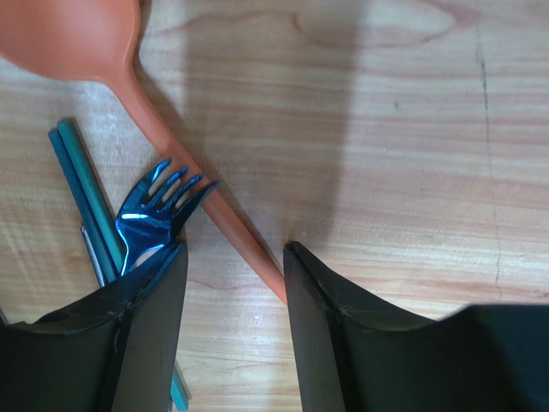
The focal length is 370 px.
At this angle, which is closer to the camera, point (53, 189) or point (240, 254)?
point (53, 189)

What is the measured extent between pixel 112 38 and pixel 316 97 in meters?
0.06

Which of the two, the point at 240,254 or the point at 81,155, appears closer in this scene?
the point at 81,155

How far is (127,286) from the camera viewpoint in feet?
0.30

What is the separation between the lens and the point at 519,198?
146 millimetres

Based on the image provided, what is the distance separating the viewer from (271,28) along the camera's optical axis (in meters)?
0.10

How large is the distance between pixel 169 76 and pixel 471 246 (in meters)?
0.14

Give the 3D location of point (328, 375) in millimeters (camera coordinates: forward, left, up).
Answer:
(78, -11, -35)

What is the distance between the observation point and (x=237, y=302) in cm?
17.2

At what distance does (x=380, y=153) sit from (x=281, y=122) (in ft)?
0.12

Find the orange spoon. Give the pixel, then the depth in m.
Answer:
[58, 34], 0.091 m

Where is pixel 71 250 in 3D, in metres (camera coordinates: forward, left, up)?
(0.145, 0.085, -0.019)

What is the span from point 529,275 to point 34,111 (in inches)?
8.17

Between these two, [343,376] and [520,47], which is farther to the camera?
[520,47]

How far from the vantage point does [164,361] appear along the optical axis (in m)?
0.11

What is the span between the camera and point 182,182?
0.13m

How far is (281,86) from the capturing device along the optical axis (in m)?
0.11

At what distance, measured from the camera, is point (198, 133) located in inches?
4.69
